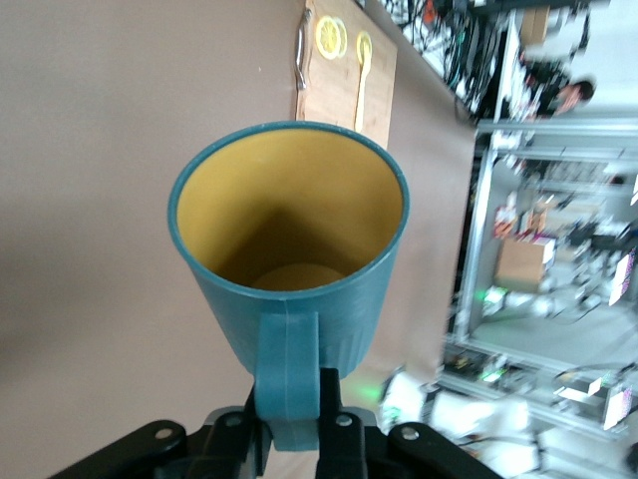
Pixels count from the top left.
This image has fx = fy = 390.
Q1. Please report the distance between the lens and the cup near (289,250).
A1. 7.5 inches

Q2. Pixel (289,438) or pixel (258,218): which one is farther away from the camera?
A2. Pixel (258,218)

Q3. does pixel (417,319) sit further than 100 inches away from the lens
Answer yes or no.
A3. No

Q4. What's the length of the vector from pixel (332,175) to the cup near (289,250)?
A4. 2.0 inches

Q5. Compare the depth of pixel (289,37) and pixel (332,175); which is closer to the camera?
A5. Pixel (332,175)

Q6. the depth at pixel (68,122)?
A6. 13.0 inches

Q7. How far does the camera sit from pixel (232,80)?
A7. 18.9 inches

